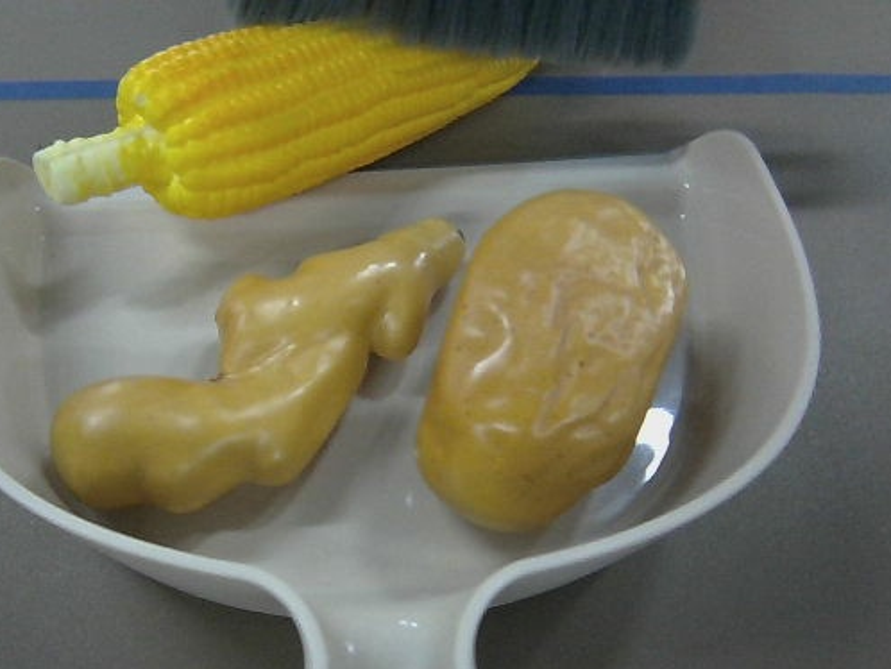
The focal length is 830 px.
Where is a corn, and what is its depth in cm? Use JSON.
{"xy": [237, 120], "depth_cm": 23.6}
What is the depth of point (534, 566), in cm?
17.6
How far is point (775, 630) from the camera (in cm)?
22.0
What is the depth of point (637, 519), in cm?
23.0
